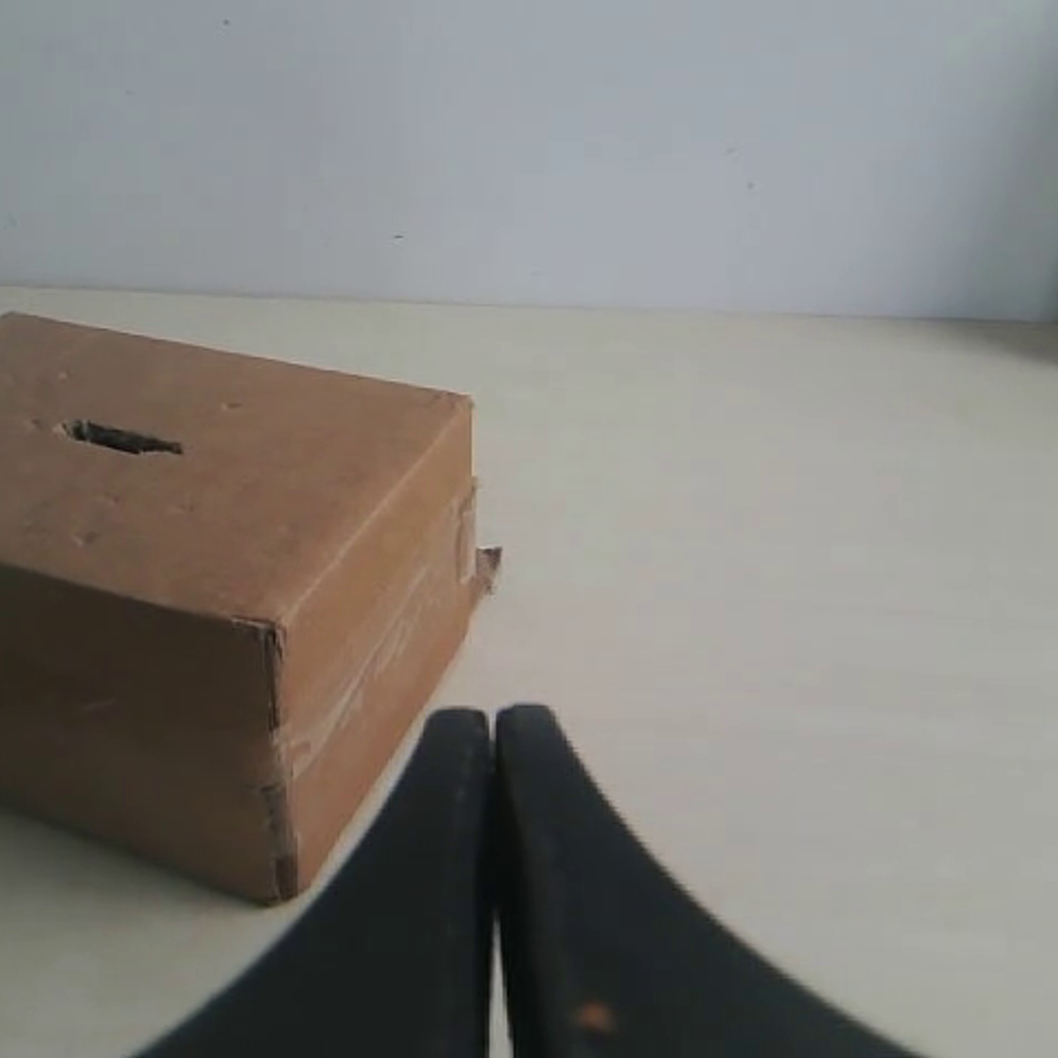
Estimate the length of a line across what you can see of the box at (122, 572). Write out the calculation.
Real span ≈ 16.9 cm
Endpoints: (76, 827), (165, 341)
Span in the image = √((165 − 76)² + (827 − 341)²) = 494 px
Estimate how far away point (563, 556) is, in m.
0.470
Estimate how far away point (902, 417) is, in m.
0.574
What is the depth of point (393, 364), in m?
0.628
